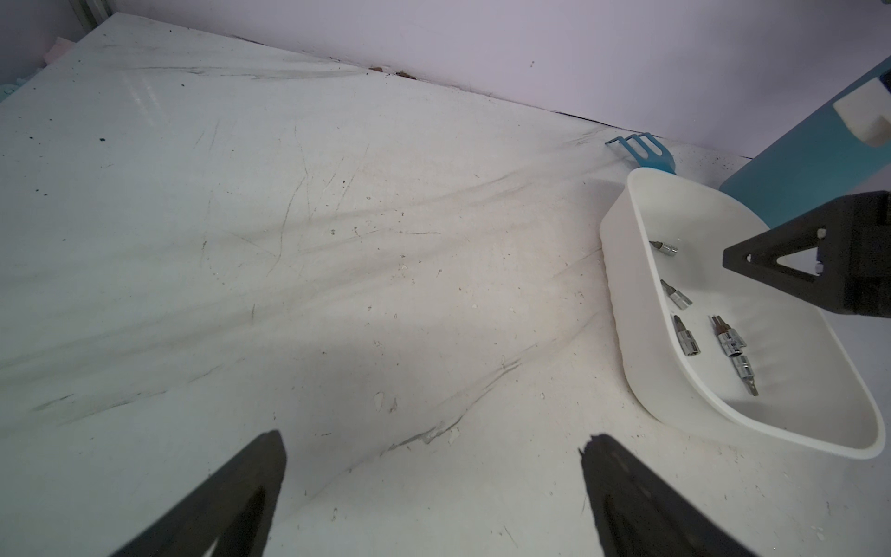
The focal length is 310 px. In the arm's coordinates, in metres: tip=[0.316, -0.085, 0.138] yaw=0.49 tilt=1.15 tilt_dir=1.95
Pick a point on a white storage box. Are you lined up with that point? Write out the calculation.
White storage box: at (781, 331)
Spot straight below the gripper: (393, 492)
Error right in the image ≈ 0.340 m
Error up in the image ≈ 0.117 m
Image right, in the arm's axes = (cos(yaw), sin(yaw)) = (cos(0.49), sin(0.49)) = (0.882, 0.471)
Image up, in the arm's axes = (-sin(yaw), cos(yaw)) = (-0.471, 0.882)
Move = error right × image right + error up × image up = 0.340 × (0.882, 0.471) + 0.117 × (-0.471, 0.882) = (0.245, 0.263) m
Target = tip + move = (0.316, -0.085) + (0.245, 0.263) = (0.561, 0.178) m
Length of the move = √(0.245² + 0.263²) = 0.359 m
Lined up (within 0.02 m)? 0.359 ≥ 0.02, so no
